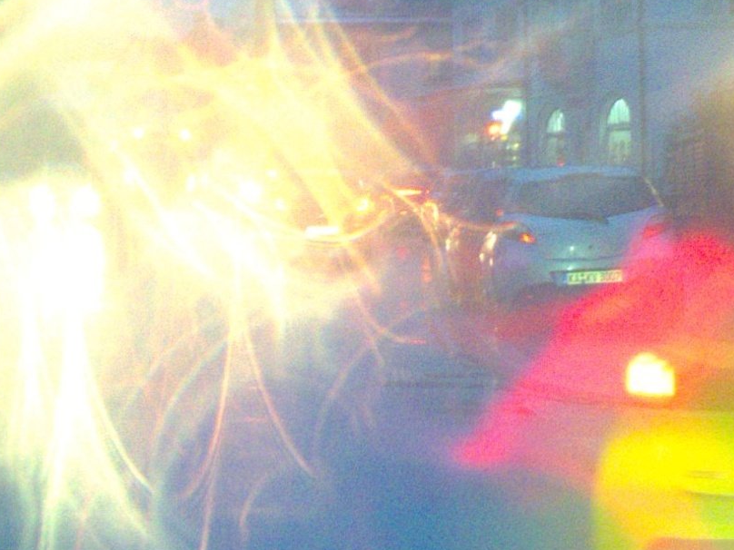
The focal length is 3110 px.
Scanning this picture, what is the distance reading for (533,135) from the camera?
26.9 metres

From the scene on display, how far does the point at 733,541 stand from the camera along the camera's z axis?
7.66 meters

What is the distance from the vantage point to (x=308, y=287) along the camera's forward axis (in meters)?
49.3

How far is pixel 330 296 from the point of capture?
49.3 meters

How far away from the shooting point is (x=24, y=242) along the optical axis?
45.6 metres
